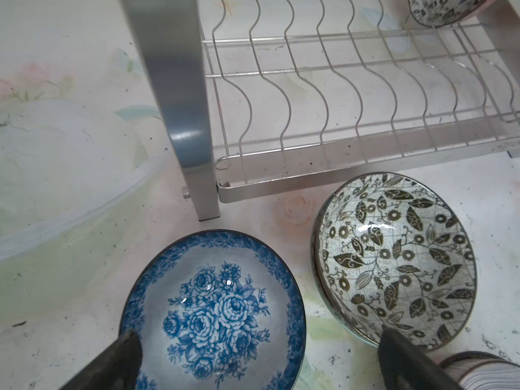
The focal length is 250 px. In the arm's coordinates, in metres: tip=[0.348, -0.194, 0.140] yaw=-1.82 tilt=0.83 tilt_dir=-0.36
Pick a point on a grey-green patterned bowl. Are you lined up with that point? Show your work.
Grey-green patterned bowl: at (394, 267)
Spot straight below the gripper: (243, 325)
Error right in the picture ≈ 0.132 m
Error up in the picture ≈ 0.043 m
Picture right, in the arm's axes = (cos(yaw), sin(yaw)) = (cos(-1.82), sin(-1.82)) = (-0.247, -0.969)
Picture up, in the arm's axes = (-sin(yaw), cos(yaw)) = (0.969, -0.247)
Move = error right × picture right + error up × picture up = 0.132 × (-0.247, -0.969) + 0.043 × (0.969, -0.247) = (0.009, -0.139) m
Target = tip + move = (0.348, -0.194) + (0.009, -0.139) = (0.357, -0.333) m
Distance to move = √(0.009² + (-0.139)²) = 0.139 m
Lined up (within 0.02 m)? 0.139 ≥ 0.02, so no
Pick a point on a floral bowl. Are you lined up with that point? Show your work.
Floral bowl: at (213, 311)
Spot straight below the gripper: (243, 325)
Error right in the picture ≈ -0.025 m
Error up in the picture ≈ 0.010 m
Picture right, in the arm's axes = (cos(yaw), sin(yaw)) = (cos(-1.82), sin(-1.82)) = (-0.247, -0.969)
Picture up, in the arm's axes = (-sin(yaw), cos(yaw)) = (0.969, -0.247)
Move = error right × picture right + error up × picture up = -0.025 × (-0.247, -0.969) + 0.010 × (0.969, -0.247) = (0.016, 0.022) m
Target = tip + move = (0.348, -0.194) + (0.016, 0.022) = (0.364, -0.172) m
Distance to move = √(0.016² + 0.022²) = 0.027 m
Lined up (within 0.02 m)? 0.027 ≥ 0.02, so no
